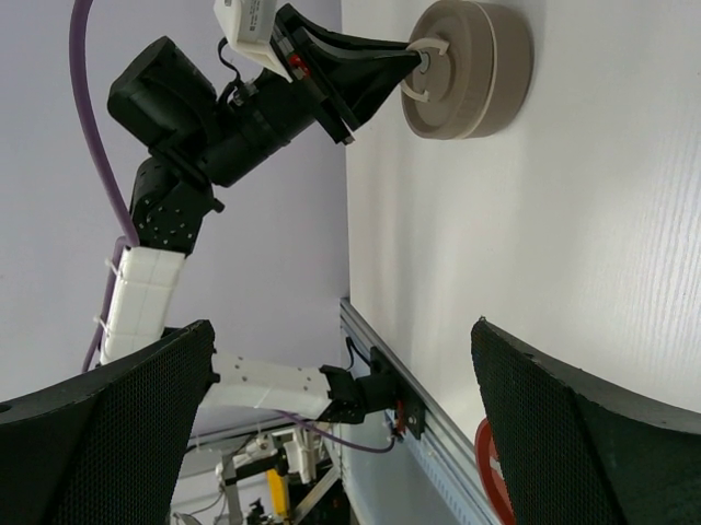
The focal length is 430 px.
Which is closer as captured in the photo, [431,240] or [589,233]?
[589,233]

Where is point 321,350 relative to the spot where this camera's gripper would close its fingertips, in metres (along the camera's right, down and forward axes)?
(-0.065, 0.182, 0.880)

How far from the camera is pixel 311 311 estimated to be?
0.986 metres

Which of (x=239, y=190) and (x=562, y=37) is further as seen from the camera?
(x=239, y=190)

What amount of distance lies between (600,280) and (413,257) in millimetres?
313

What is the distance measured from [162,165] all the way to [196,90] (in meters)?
0.072

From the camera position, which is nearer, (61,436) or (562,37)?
(61,436)

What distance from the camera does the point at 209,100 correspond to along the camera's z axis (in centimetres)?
33.8

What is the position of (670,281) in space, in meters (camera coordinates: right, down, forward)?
(0.204, 0.010, 0.270)

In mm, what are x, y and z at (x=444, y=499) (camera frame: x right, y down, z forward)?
(138, 343, 625)

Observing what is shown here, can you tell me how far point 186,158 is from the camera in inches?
14.13

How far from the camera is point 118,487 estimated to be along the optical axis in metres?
0.087

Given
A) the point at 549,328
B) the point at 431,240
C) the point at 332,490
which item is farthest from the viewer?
the point at 332,490

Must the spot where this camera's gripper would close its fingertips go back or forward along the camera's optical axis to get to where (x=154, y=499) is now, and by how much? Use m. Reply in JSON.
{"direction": "back", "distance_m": 0.046}

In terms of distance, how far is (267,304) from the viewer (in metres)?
0.944

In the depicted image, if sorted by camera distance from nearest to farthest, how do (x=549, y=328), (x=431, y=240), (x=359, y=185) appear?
1. (x=549, y=328)
2. (x=431, y=240)
3. (x=359, y=185)

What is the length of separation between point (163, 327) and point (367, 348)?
47.2cm

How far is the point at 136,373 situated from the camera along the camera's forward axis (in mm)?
94

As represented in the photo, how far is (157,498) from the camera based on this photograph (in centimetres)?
10.4

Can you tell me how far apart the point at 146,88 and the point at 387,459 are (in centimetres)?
76.8

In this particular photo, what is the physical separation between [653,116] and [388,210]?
43.2 centimetres

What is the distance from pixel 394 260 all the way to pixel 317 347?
425 mm

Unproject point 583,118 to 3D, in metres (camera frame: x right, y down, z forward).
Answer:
(0.172, -0.109, 0.314)

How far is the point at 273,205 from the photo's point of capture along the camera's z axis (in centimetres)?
87.8

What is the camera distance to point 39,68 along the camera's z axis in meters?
0.682

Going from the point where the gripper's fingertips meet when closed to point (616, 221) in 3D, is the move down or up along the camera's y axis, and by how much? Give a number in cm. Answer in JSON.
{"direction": "up", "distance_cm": 5.2}

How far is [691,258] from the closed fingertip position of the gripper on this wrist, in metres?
0.237
